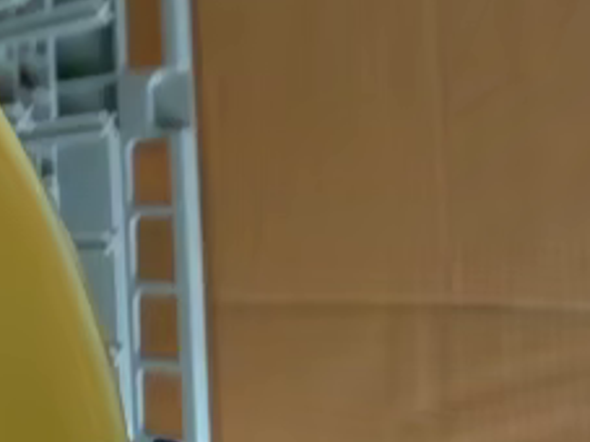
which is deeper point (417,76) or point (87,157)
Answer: Point (417,76)
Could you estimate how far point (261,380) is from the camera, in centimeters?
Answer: About 59 centimeters
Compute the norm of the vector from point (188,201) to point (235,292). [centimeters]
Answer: About 19 centimeters
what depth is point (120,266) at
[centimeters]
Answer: About 42 centimeters
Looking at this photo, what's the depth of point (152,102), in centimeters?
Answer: About 42 centimeters
